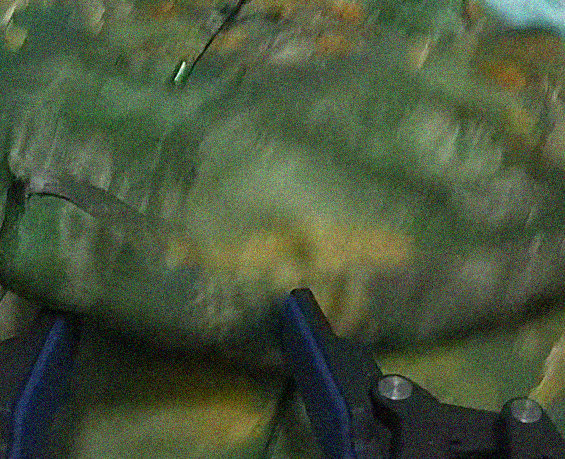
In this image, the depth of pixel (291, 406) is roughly 14.8cm.
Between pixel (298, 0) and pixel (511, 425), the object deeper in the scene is pixel (298, 0).
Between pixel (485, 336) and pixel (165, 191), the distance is 14.4cm.
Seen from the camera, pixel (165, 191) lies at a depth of 18.6cm.
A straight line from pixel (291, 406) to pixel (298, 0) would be 30.4cm long.
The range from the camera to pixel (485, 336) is 17.4cm.
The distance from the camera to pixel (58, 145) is 20.3cm.
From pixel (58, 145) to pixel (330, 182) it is 12.8cm.
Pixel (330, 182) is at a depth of 19.6cm.
